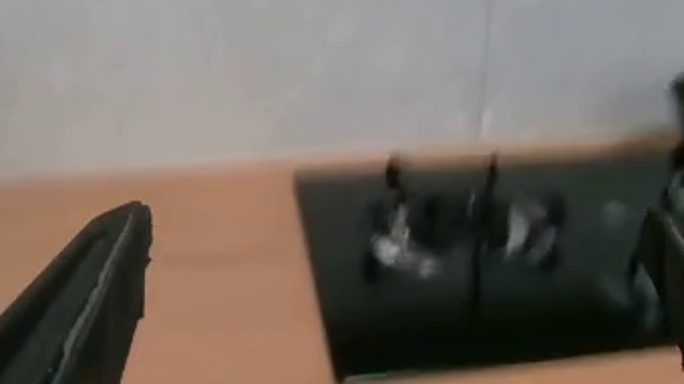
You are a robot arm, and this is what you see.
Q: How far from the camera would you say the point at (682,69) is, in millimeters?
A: The depth is 1050 millimeters.
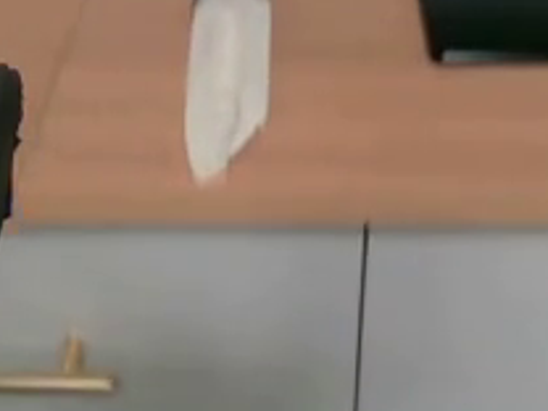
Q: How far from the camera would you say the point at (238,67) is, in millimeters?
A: The depth is 408 millimeters.
